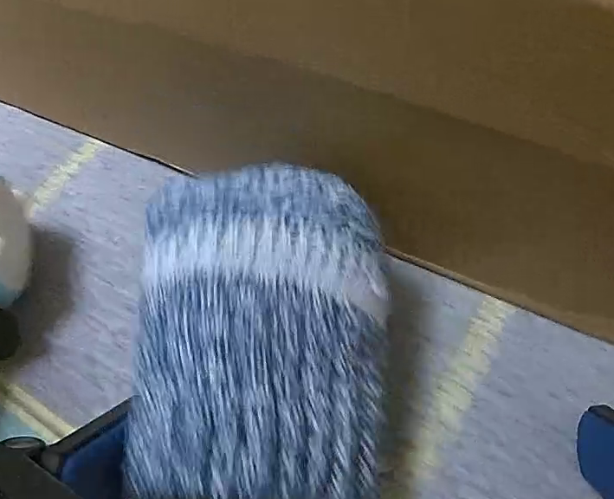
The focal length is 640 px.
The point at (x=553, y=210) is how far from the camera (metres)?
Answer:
0.142
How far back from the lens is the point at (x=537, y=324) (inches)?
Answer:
6.6
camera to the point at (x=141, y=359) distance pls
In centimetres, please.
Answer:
13.7
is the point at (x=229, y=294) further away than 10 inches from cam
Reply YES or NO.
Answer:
NO.
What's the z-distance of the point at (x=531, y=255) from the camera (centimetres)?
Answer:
15.6
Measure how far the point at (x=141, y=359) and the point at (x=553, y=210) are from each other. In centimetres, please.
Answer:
9.9
